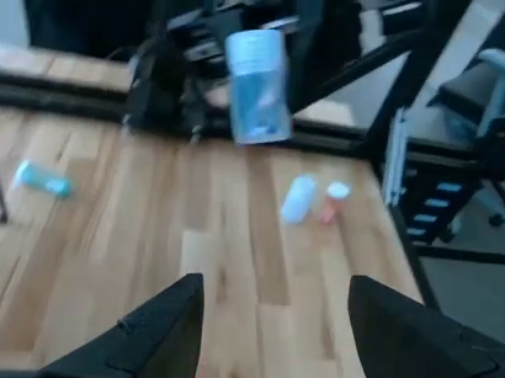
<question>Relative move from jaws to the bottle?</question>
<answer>left 5 mm / up 52 mm / forward 128 mm</answer>
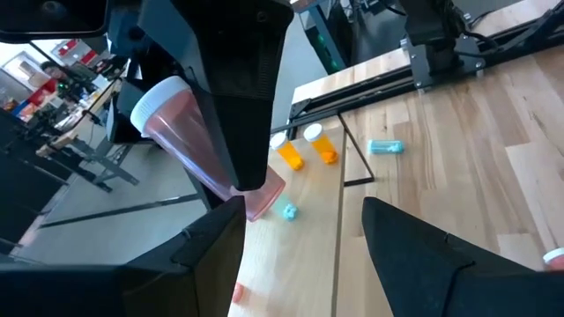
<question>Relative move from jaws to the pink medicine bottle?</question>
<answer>left 47 mm / up 22 mm / forward 12 mm</answer>
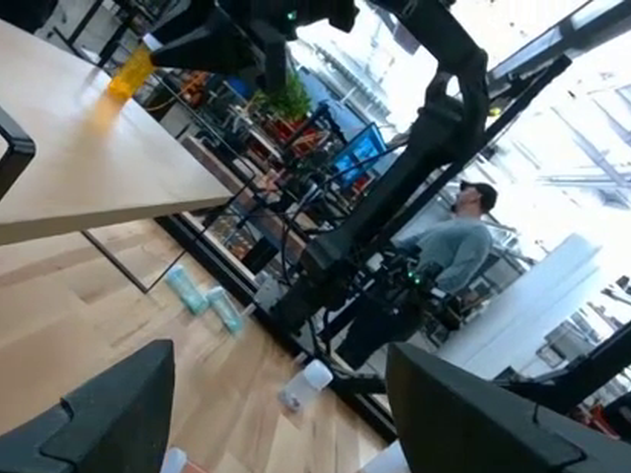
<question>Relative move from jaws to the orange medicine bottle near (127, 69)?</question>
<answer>left 119 mm / up 82 mm / forward 394 mm</answer>
